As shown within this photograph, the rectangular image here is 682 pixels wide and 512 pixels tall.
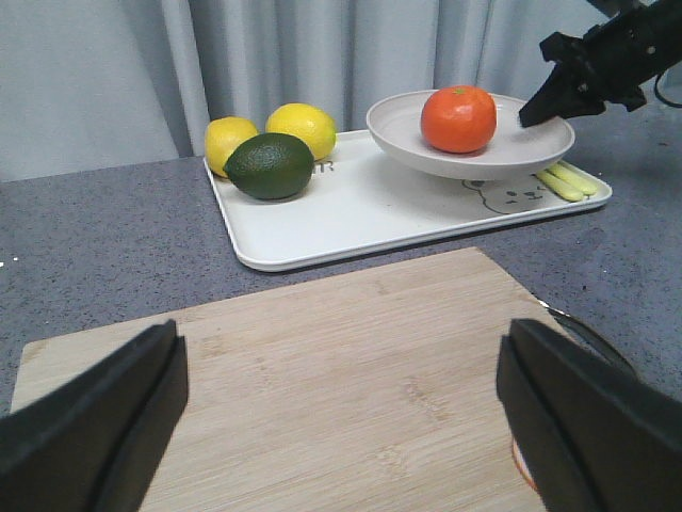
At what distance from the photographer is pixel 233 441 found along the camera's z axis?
26.6 centimetres

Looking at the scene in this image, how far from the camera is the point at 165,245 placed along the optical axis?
0.457m

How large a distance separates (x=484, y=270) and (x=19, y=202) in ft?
1.501

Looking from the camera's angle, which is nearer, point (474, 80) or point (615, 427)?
point (615, 427)

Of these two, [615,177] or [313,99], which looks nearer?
[615,177]

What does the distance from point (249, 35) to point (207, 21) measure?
0.049 meters

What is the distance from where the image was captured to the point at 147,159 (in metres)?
0.616

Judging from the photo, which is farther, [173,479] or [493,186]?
[493,186]

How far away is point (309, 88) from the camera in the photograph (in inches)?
26.29

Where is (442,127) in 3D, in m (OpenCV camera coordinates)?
(0.094, -0.098, 0.488)

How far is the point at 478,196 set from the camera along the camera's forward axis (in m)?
0.532

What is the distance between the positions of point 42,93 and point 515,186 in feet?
1.644

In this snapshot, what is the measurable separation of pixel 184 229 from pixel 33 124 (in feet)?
0.742

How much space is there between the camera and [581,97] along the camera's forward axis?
19.65 inches

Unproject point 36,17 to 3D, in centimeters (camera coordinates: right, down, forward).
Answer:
(-29.6, -20.8, 51.0)

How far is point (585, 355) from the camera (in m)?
0.086

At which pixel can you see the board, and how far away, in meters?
(319, 373), 0.306 meters

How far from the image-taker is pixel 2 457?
61mm
